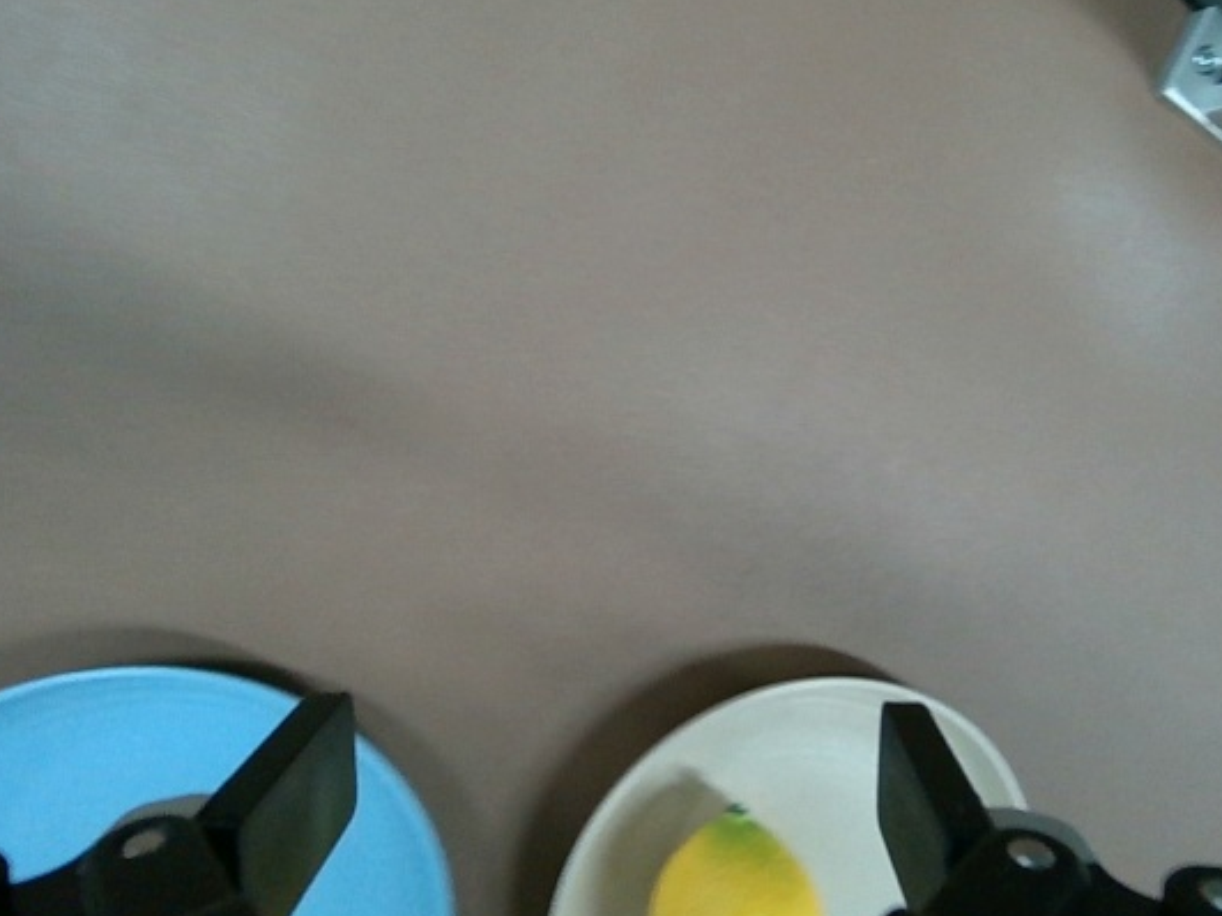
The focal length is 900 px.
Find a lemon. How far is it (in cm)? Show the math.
Position in the image: (730, 889)
Endpoints: (659, 876), (806, 876)
Size in pixels = 806 - 659 = 147 px
True size: about 5.2 cm
Distance = focal length * true size / size in pixels = 900 * 5.2 / 147 = 31.8 cm
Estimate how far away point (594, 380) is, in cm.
32.2
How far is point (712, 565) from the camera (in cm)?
34.1
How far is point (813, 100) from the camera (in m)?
0.33
